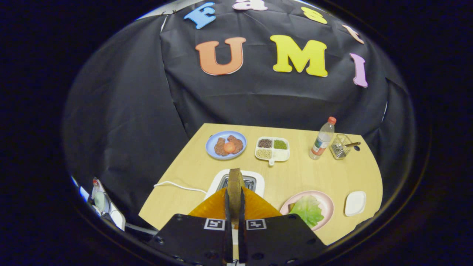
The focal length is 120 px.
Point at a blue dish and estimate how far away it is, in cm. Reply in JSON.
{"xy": [224, 134], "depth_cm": 64.2}
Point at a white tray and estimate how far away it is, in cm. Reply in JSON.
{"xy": [279, 154], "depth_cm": 50.0}
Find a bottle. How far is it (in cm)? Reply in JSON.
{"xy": [326, 133], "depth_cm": 37.6}
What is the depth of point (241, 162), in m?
0.499
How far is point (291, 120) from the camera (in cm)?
77.5
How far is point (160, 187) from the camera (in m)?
0.381
